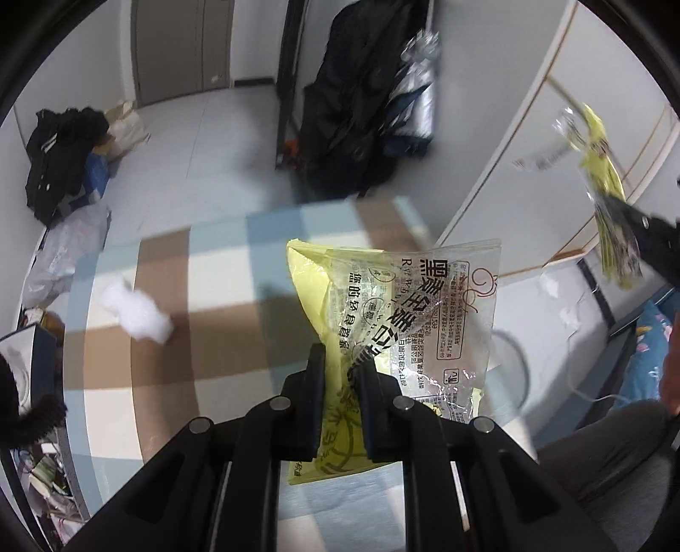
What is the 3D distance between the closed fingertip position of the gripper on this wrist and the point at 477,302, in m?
0.082

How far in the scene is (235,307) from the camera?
217mm

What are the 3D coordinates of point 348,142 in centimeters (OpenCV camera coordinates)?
(1.5, -23.7, 37.6)

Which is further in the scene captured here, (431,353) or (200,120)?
(200,120)

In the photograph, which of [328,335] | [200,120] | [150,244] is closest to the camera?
[328,335]

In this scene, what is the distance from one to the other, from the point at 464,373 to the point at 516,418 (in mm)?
173

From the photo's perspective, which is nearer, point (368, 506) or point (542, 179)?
point (368, 506)

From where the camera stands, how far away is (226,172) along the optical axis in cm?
94.2

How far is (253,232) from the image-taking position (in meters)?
0.260

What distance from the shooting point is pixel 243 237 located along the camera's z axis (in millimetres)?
254

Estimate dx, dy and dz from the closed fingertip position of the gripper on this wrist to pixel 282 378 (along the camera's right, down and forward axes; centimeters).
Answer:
(-4.3, 3.4, 6.0)

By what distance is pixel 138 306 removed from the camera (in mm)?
173

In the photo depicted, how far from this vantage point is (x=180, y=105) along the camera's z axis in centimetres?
131.2

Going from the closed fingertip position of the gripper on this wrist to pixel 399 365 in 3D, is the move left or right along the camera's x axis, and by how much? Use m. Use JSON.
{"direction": "right", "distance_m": 0.029}

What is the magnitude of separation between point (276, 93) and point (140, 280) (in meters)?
2.020

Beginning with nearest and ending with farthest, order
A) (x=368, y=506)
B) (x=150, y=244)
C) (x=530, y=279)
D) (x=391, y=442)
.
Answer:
(x=391, y=442) < (x=368, y=506) < (x=150, y=244) < (x=530, y=279)

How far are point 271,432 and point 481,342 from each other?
0.115 m

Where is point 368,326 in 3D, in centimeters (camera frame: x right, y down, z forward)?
(1.3, 1.7, 11.7)

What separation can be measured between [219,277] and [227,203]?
0.748m

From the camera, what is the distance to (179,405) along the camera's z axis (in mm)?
164

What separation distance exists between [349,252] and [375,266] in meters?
0.016

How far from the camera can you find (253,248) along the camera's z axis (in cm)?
25.0

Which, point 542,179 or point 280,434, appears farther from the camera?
point 542,179

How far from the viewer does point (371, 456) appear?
2.49 inches

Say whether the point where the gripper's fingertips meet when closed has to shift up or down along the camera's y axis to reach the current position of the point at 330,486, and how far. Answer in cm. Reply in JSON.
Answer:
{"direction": "down", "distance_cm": 11.5}

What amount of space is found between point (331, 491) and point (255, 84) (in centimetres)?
251.1

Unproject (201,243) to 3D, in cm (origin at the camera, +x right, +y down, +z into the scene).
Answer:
(-14.2, -4.7, 24.1)
